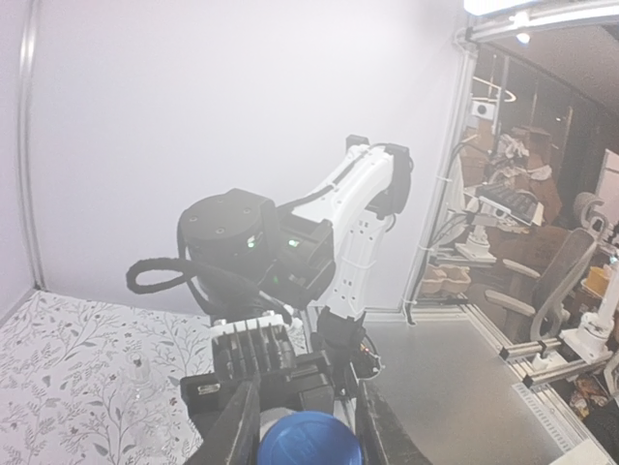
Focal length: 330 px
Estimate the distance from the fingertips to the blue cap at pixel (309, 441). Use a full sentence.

The Euclidean distance from the gripper fingertips to the blue cap at pixel (309, 441) is 1.2 inches.

